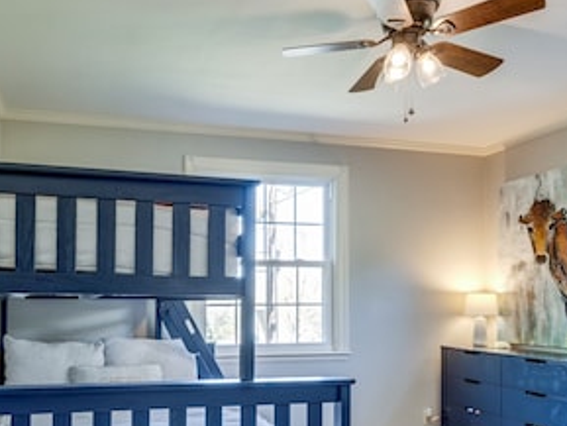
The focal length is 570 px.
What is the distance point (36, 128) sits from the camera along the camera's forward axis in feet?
13.0

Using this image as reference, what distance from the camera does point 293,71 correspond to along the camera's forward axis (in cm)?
340

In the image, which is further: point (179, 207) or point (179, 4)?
point (179, 4)

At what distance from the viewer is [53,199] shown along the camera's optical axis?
1.91m

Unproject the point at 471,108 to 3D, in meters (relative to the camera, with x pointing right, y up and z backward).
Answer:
(1.23, 0.67, -4.18)

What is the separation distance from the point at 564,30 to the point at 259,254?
2407 millimetres

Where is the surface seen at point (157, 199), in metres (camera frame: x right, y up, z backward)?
(-0.46, 0.05, -2.06)

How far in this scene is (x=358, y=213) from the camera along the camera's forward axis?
4.76 metres

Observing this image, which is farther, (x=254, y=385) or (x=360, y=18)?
(x=360, y=18)

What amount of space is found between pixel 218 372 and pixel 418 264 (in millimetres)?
1995

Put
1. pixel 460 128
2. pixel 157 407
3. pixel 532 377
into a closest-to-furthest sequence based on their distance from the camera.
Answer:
pixel 157 407
pixel 532 377
pixel 460 128

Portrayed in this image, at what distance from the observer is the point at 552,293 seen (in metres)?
4.36

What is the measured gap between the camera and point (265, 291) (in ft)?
14.7

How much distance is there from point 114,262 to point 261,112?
7.70 feet

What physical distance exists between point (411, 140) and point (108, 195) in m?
3.39

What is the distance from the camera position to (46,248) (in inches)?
74.0

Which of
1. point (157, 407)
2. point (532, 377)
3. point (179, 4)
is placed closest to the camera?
point (157, 407)

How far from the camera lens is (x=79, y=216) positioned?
194 centimetres

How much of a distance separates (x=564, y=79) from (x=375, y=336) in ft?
7.11

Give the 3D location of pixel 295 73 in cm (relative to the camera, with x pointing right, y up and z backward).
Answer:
(4, 77, -343)

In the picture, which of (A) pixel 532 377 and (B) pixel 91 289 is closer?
(B) pixel 91 289

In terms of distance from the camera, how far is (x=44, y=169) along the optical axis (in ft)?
6.18

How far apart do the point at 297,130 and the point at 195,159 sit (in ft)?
2.71
